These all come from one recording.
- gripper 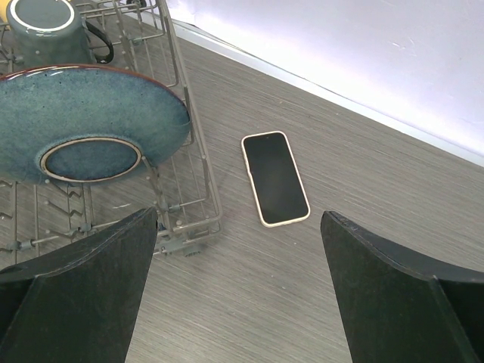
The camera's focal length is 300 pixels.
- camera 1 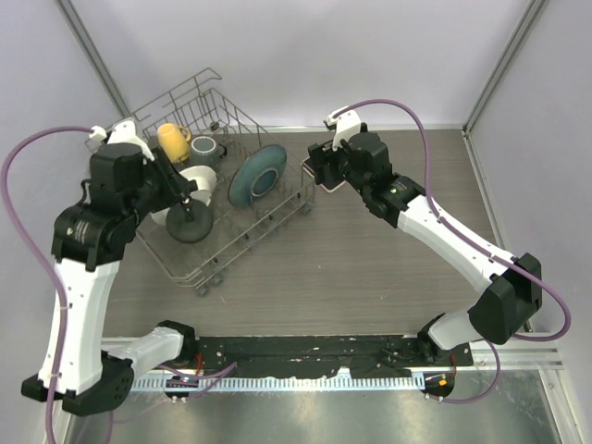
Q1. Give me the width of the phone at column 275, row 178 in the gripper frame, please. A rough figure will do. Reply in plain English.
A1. Measured across, the phone at column 275, row 178 in the gripper frame comes to 77 mm.

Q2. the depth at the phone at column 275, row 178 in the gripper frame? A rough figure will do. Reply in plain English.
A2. The distance from the camera to the phone at column 275, row 178 in the gripper frame is 456 mm.

